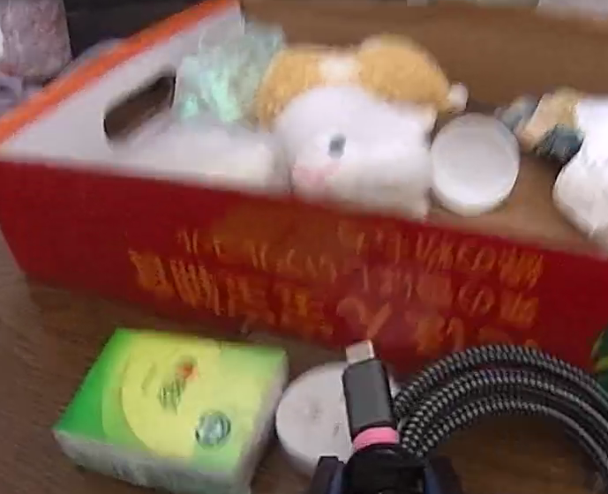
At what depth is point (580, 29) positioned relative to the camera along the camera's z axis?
32.2cm

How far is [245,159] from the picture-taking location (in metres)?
0.28

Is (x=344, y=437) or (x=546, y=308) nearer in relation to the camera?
(x=546, y=308)

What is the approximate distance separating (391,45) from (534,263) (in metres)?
0.21

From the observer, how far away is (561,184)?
0.27 m

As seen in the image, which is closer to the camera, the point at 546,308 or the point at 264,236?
the point at 546,308

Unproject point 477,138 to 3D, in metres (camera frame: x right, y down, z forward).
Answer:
(0.076, -0.049, 0.282)

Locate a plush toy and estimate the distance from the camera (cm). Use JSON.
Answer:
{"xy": [356, 123], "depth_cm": 27.7}

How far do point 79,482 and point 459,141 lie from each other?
20.7cm

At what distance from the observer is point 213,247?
8.58 inches

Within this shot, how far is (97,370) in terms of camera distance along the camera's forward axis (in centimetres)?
21.2

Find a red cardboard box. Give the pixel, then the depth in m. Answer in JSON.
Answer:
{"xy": [470, 282], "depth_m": 0.177}

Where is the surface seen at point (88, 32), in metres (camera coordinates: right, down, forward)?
(-0.177, -0.176, 0.495)

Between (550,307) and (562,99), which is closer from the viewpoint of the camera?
(550,307)

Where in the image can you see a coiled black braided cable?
(523, 388)

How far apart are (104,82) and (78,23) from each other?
214 mm

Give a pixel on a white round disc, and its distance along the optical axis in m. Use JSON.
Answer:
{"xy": [316, 410], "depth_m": 0.199}

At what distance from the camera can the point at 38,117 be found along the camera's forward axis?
0.29 meters

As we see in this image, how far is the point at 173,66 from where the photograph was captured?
1.214ft

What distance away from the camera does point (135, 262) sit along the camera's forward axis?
0.24 m

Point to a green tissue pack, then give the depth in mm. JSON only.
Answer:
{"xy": [175, 401], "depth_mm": 196}

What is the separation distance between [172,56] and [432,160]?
17.5cm
